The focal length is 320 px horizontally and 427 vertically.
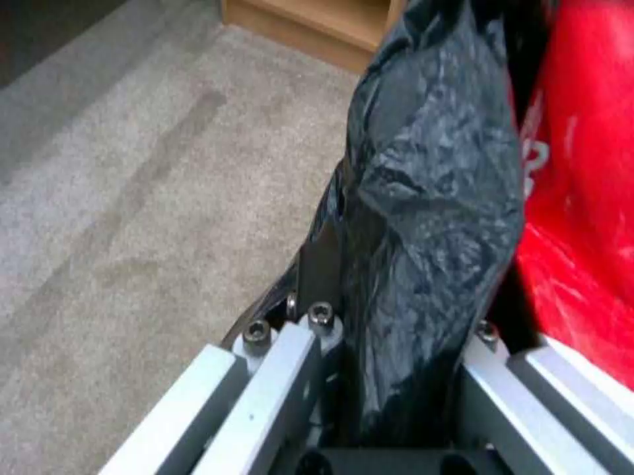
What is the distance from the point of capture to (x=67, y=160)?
0.516m

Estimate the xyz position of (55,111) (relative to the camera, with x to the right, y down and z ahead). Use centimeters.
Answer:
(-46.0, -16.5, 56.7)

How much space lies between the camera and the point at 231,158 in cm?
56.1

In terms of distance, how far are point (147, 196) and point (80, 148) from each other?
146 mm

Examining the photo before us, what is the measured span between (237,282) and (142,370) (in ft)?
0.452

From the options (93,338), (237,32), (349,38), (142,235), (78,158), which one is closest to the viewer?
(93,338)

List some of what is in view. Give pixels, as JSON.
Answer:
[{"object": "black liner", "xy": [423, 218]}]

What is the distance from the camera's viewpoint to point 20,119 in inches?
21.54

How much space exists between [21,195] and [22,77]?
0.796 ft

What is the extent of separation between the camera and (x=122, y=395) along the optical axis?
36.4cm

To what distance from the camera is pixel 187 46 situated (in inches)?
27.79

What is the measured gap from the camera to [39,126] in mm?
545

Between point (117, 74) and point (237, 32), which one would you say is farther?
point (237, 32)

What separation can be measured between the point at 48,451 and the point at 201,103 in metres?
0.465

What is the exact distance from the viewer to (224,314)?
424 mm

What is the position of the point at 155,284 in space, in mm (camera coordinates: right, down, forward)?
(-215, 48, 433)

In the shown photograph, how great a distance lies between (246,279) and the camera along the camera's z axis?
1.483 ft

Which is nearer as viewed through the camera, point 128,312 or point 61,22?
point 128,312
